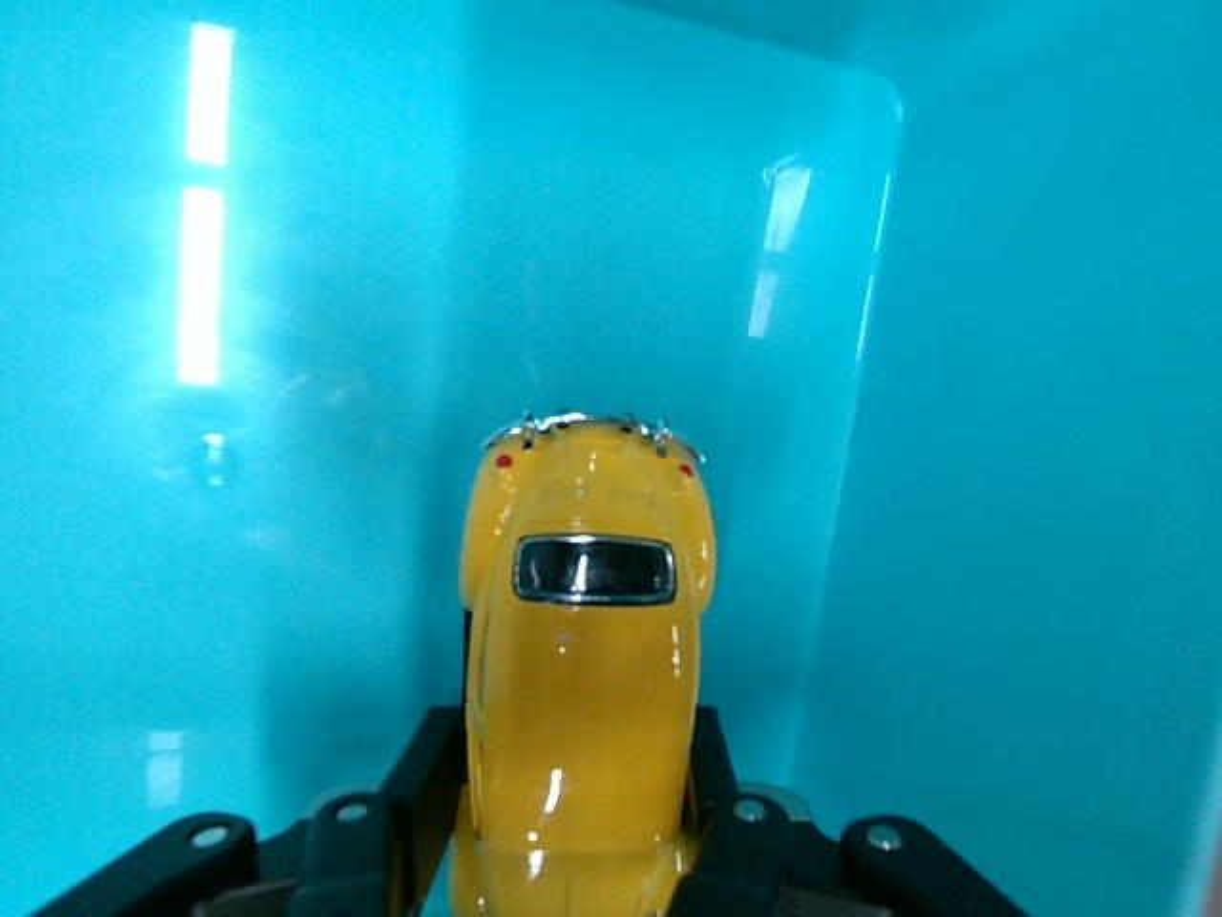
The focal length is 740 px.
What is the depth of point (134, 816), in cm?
16.4
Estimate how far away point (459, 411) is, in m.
0.17
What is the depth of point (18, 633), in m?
0.15
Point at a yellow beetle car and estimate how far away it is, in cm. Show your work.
Pixel: (587, 574)
Edges: (469, 663), (698, 670)
Apparent span = √((698 - 469)² + (670 - 663)²) = 229 px
True span ≈ 4.1 cm
Distance from the camera = focal length × true span / apparent span = 740 × 4.1 / 229 = 13.2 cm
